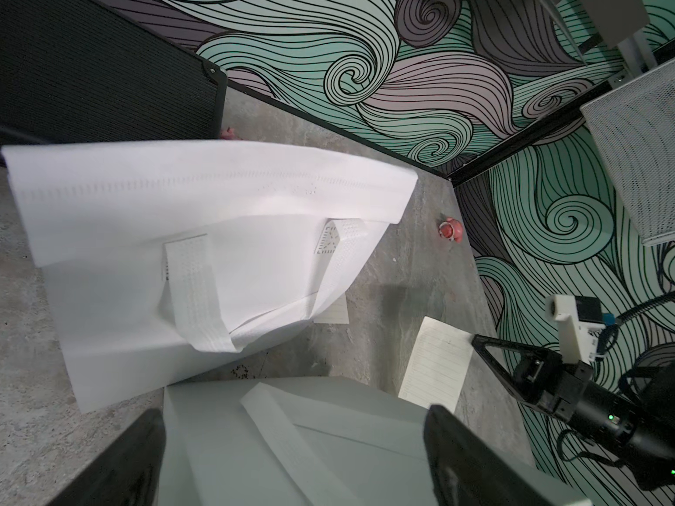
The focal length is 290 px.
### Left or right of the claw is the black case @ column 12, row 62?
The black case @ column 12, row 62? left.

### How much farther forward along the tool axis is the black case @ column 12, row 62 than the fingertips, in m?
It's 0.257 meters.

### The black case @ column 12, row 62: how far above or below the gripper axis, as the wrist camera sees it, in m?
0.110 meters up relative to the gripper axis.

